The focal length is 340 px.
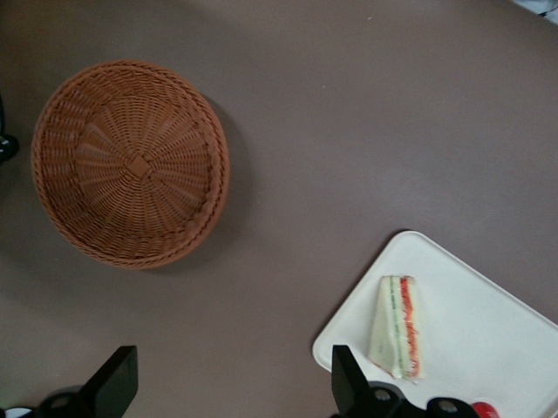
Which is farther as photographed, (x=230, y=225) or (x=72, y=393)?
(x=230, y=225)

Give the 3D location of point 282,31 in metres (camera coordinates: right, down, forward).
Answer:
(0.002, -0.264, 0.489)

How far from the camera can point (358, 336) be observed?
1.763ft

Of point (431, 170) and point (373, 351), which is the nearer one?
point (431, 170)

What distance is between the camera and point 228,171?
0.468 m

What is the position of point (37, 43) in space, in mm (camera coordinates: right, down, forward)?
(-375, -262, 518)

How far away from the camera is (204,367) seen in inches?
22.32

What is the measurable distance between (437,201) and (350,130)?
6.59 inches

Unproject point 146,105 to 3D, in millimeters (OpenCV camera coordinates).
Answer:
(-200, -160, 499)

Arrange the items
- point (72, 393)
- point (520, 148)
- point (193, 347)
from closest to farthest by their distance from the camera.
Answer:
point (72, 393), point (520, 148), point (193, 347)

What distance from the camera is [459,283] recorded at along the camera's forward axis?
51.6 centimetres

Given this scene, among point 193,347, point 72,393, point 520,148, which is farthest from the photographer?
point 193,347

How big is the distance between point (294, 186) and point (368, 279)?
0.185m

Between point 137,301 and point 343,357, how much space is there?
1.682 feet

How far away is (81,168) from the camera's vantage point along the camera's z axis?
0.522 meters

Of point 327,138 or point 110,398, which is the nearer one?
point 110,398

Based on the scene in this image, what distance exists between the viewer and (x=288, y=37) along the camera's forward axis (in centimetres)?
48.9

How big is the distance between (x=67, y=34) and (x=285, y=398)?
2.208 ft

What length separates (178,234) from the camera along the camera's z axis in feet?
1.664

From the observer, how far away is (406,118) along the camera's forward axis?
0.491 metres

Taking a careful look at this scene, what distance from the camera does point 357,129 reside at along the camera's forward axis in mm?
498

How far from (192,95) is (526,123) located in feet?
1.549

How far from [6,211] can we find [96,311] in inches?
8.73
